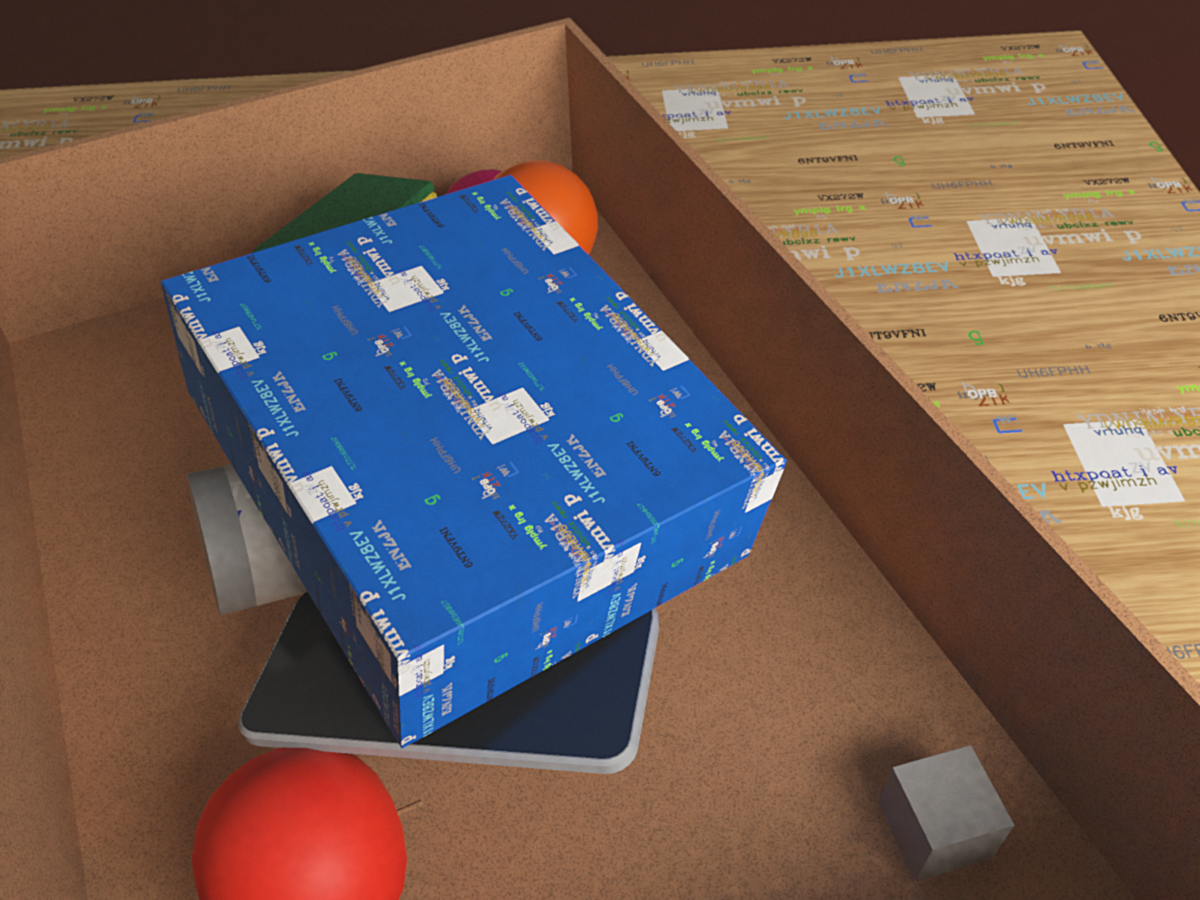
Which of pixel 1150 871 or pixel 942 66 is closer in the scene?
pixel 1150 871

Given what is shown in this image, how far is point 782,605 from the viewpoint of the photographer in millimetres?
529

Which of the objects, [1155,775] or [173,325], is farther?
[173,325]

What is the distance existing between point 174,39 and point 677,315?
2349 millimetres

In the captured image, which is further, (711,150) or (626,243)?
(711,150)

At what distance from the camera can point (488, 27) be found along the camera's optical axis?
2.563 metres

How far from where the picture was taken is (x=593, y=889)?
1.446ft

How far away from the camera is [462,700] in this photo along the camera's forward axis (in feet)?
1.246

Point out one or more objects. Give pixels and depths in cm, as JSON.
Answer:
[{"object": "box", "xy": [466, 442], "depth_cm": 38.8}]

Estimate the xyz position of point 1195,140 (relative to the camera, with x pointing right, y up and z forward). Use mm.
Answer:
(1212, 630, 2176)

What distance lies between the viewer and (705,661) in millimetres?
510

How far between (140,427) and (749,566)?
0.359 m

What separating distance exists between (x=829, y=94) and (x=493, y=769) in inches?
23.91

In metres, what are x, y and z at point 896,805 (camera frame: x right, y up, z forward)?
(0.122, -0.147, 0.441)

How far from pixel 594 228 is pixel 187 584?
28.5 cm

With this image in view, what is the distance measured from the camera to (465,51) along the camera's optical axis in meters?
0.669

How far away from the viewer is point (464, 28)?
8.407 feet

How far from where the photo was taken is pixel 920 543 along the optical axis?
49.5 centimetres
